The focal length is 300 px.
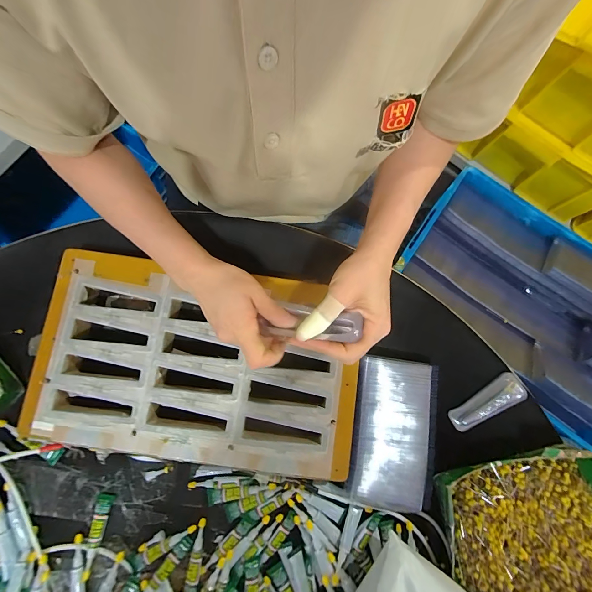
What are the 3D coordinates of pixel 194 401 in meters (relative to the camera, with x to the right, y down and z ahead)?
(-0.122, 0.125, 0.358)

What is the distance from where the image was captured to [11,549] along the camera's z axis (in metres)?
0.347

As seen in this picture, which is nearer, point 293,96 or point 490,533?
point 293,96

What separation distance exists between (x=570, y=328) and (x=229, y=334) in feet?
2.416

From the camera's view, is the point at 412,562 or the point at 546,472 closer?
the point at 412,562

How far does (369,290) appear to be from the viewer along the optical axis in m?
0.270

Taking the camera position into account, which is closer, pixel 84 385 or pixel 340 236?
pixel 84 385

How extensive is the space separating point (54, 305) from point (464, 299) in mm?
705

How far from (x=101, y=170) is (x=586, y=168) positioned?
2.469ft

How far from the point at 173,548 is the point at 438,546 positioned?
0.321 metres

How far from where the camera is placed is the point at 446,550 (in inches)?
14.44

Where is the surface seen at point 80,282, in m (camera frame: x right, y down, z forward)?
(-0.269, -0.017, 0.373)

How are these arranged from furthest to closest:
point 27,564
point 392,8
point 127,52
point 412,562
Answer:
point 27,564 → point 412,562 → point 127,52 → point 392,8

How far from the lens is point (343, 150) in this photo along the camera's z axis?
0.748 ft

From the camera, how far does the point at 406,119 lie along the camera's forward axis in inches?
8.27

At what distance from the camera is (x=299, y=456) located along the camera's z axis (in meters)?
0.355

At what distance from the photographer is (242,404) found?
35.8 centimetres

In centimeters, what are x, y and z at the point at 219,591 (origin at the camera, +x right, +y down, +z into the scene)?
(-8.9, 34.2, 34.9)

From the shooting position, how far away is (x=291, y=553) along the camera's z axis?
0.359 m

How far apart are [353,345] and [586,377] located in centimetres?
59.3

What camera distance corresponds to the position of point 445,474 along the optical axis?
1.221ft

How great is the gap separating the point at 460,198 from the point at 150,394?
2.178ft

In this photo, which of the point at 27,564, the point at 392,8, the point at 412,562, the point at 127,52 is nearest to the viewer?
the point at 392,8
